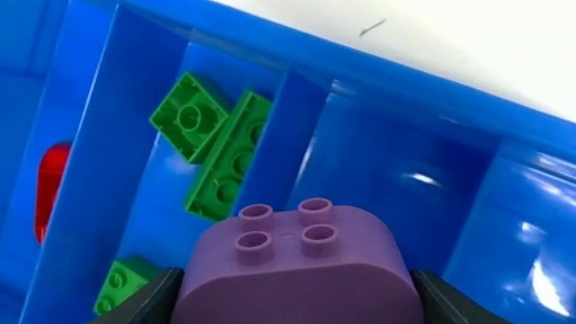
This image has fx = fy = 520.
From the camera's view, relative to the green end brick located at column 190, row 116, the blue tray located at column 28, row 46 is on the left.
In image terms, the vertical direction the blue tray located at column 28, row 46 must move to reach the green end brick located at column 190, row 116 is down.
